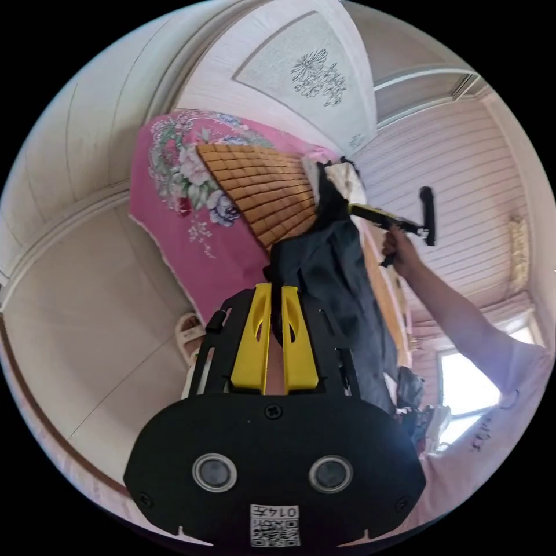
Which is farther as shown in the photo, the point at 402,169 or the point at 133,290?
the point at 402,169

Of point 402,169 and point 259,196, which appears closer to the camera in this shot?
point 259,196

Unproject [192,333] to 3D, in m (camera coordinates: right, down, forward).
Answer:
(-0.336, 0.189, 0.557)

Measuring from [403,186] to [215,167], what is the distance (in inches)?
83.06

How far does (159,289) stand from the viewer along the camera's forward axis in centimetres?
56.8

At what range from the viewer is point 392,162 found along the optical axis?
126.8 cm

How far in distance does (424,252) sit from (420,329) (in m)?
1.266

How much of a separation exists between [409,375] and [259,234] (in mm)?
1272

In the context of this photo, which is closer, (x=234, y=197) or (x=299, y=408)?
(x=299, y=408)

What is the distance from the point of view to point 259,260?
0.280m

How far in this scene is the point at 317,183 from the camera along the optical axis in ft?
1.642

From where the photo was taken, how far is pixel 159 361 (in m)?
0.492

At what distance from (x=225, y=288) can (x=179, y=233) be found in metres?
0.166

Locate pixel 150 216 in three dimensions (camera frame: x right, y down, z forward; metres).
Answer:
(-0.370, -0.193, 0.355)

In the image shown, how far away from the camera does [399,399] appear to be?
2.305 ft

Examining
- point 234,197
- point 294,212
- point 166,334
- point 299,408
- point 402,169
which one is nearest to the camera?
point 299,408

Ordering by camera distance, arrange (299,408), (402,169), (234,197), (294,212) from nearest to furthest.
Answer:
(299,408) → (234,197) → (294,212) → (402,169)

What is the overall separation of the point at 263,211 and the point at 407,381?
1.257m

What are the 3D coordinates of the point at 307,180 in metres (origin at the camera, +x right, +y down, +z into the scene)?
(0.096, -0.364, 0.504)

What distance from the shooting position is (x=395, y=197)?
146.6cm

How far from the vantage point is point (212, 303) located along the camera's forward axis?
1.322 ft

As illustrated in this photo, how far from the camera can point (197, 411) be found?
1.70 inches

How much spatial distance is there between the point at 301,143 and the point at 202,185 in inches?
28.35
